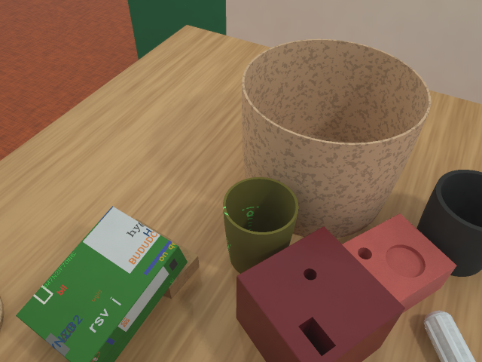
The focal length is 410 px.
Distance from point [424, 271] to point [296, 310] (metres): 0.112 m
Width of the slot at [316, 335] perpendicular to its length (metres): 0.011 m
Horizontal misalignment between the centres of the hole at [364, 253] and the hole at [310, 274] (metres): 0.059 m
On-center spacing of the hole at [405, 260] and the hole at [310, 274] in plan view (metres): 0.082 m
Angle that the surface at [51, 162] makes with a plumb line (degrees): 90 degrees
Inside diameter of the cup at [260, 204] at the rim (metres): 0.051 m
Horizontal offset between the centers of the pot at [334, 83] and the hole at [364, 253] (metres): 0.105 m
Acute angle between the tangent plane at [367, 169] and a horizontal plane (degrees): 89 degrees
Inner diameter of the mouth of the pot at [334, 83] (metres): 0.141 m
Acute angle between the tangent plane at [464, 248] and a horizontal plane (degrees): 88 degrees
